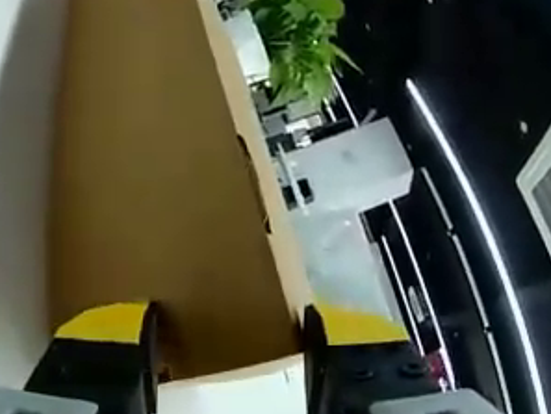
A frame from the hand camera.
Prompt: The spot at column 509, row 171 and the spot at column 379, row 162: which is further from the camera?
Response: the spot at column 379, row 162

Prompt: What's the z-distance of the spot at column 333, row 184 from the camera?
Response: 585.0 cm

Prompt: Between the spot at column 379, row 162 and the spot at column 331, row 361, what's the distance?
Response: 596.7 cm

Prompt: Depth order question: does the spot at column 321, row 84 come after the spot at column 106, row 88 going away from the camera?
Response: yes

